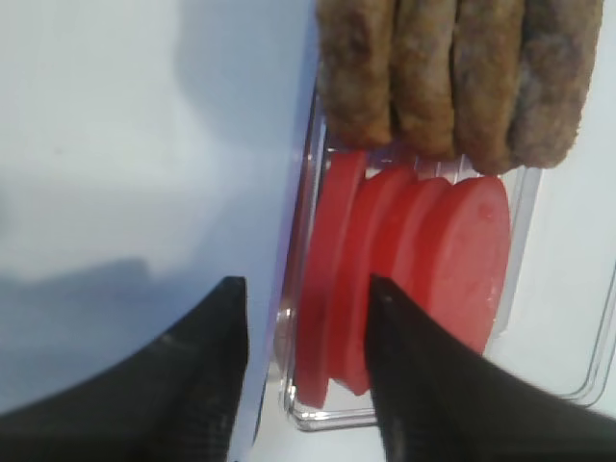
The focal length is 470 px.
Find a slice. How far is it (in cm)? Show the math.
Pixel: (347, 170)
Edges: (302, 402), (346, 154)
Size in the image = √((346 − 302)² + (402 − 154)²) = 252 px
Actual size ≈ 7.9 cm
Depth = focal length × actual size ÷ size in the image = 470 × 7.9 ÷ 252 = 14.7 cm
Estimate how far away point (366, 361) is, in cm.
12.1
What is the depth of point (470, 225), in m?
0.170
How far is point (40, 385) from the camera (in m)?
0.168
